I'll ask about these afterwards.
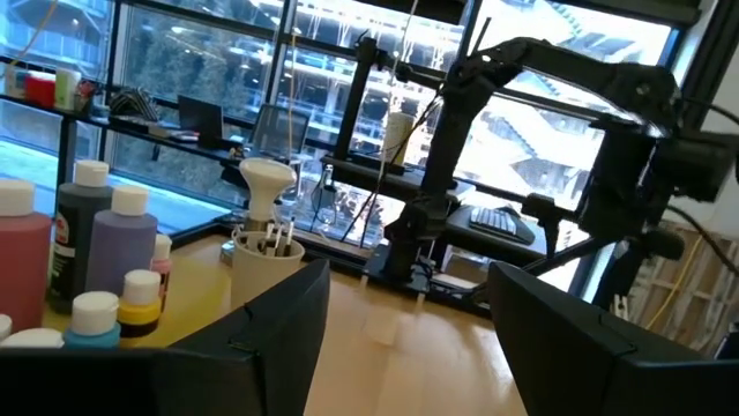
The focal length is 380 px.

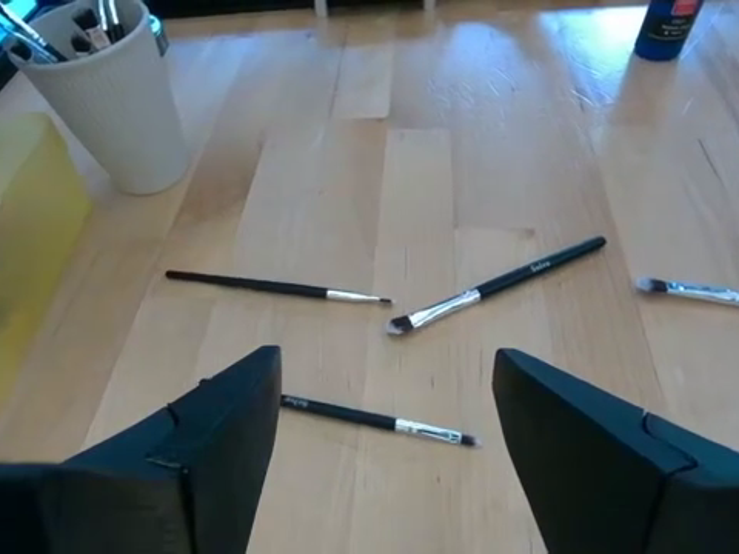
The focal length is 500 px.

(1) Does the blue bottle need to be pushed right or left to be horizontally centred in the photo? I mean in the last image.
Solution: Left
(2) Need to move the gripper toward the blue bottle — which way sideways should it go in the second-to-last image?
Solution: Left
